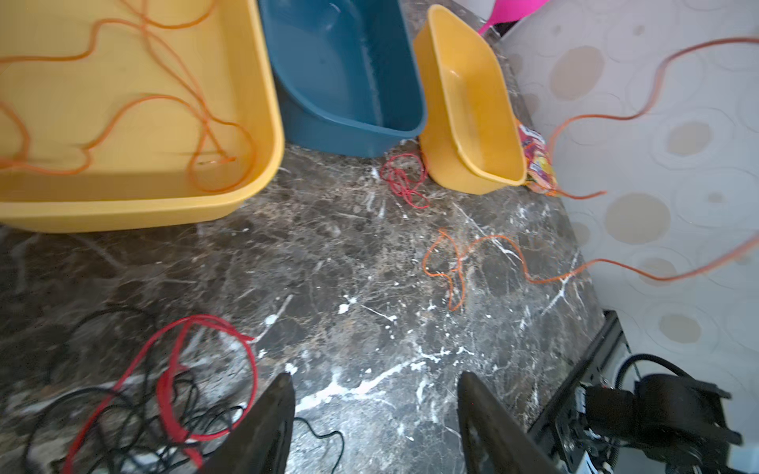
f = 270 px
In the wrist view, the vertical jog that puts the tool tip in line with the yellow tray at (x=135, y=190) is 3 cm up.
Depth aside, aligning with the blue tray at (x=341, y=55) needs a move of 4 cm to the left and 13 cm up.
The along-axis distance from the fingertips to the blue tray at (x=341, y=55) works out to 32 cm.
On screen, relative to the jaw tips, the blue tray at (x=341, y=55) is higher.
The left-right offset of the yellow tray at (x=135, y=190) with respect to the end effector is 16 cm to the left.
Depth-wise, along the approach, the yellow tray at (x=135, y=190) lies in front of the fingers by 11 cm.
